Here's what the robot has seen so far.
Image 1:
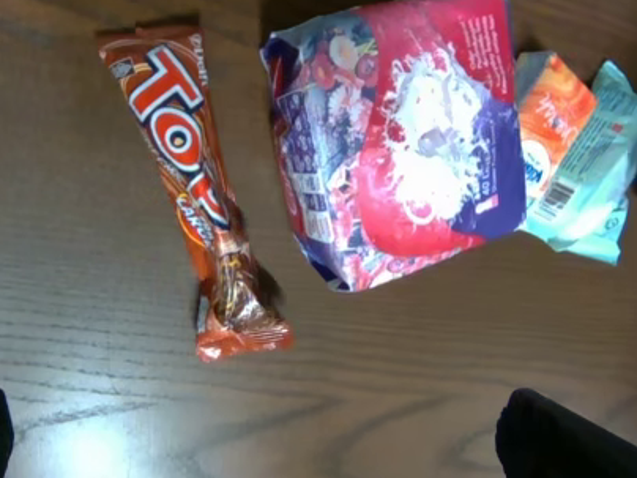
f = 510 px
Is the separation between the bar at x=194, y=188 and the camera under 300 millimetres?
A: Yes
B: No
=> A
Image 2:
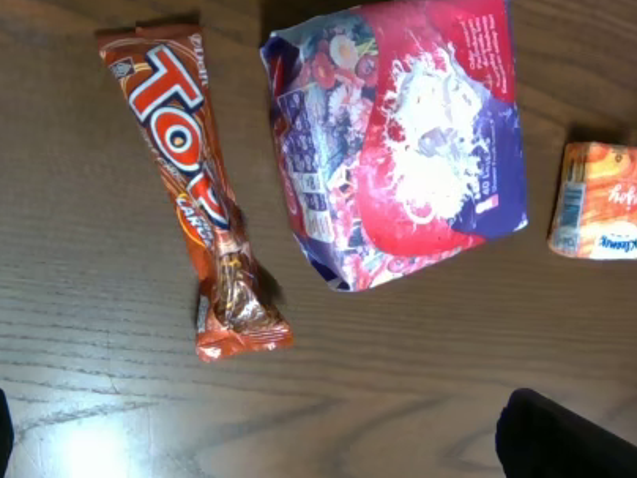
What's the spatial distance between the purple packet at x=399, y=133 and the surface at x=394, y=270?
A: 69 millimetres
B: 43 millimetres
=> A
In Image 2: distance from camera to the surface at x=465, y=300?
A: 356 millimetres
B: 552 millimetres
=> A
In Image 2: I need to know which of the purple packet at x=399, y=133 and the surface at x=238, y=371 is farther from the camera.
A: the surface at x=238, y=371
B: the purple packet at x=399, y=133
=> A
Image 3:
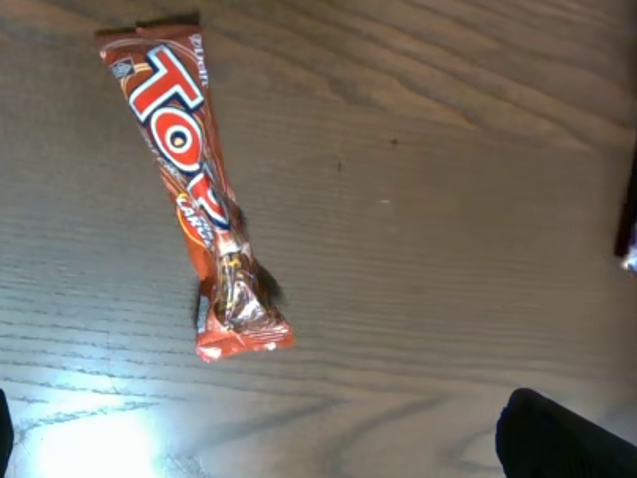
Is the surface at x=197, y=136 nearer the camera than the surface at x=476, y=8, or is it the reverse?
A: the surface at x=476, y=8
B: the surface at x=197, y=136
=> B
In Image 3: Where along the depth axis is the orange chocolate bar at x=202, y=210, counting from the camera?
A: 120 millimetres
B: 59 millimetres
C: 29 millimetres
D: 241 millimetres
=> D
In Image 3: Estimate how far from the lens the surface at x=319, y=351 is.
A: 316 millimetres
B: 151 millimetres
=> A
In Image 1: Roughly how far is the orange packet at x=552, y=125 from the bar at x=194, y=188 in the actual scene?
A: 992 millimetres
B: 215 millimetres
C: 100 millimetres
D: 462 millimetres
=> B
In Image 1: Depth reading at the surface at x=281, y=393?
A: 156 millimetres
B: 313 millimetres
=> B
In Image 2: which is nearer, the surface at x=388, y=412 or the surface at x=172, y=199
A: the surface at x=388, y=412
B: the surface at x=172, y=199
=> B
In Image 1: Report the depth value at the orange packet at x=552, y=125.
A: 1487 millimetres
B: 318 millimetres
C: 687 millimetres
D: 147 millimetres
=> B
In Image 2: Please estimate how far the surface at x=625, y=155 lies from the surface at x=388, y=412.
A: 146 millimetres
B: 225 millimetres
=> B
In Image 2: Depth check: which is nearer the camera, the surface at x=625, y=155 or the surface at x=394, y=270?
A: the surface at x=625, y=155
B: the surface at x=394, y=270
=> B
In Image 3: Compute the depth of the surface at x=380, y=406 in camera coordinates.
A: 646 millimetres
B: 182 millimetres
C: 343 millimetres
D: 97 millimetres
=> C
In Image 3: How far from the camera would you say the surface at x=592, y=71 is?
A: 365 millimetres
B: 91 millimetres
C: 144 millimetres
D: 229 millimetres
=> A
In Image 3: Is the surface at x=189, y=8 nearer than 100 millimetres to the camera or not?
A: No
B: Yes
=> A
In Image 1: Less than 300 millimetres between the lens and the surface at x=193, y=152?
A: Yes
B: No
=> A
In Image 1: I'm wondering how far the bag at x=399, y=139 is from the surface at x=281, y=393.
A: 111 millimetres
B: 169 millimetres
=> B
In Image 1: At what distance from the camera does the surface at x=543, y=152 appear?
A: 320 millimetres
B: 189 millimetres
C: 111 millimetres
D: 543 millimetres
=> A
